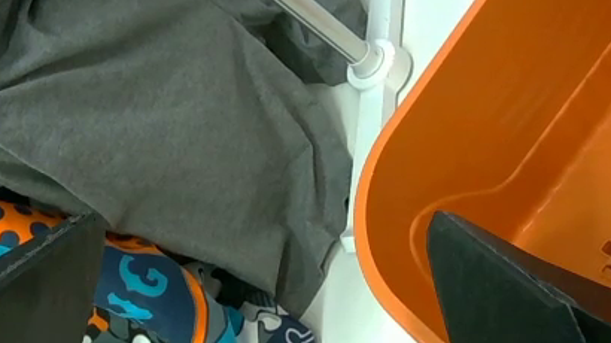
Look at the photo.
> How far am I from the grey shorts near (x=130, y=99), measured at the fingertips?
About 11.8in from the grey shorts near (x=130, y=99).
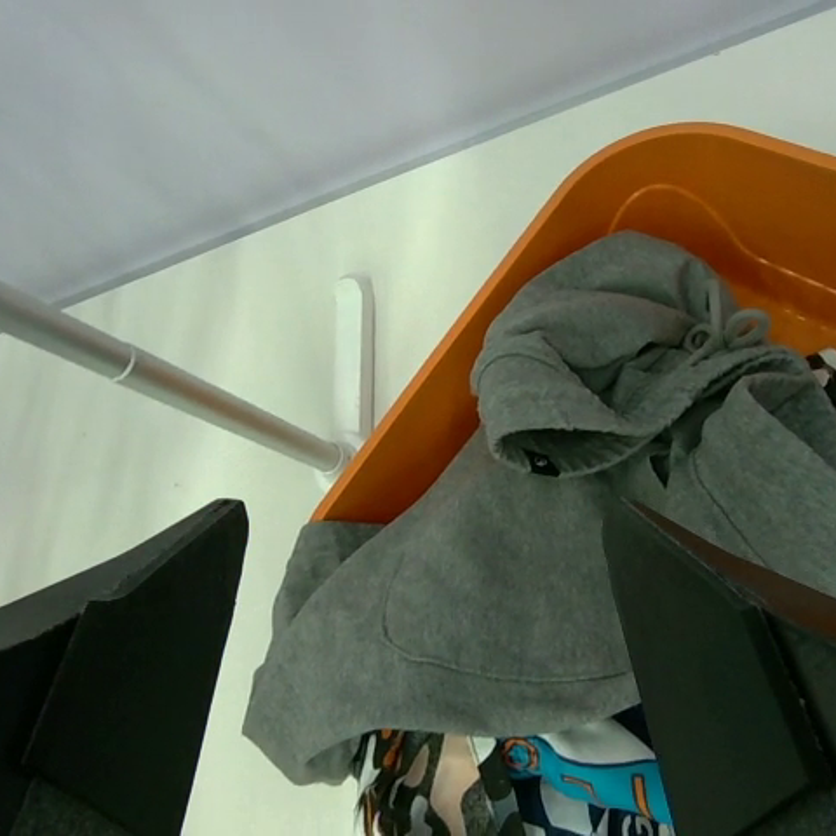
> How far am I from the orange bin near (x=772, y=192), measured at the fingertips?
About 13.7in from the orange bin near (x=772, y=192).
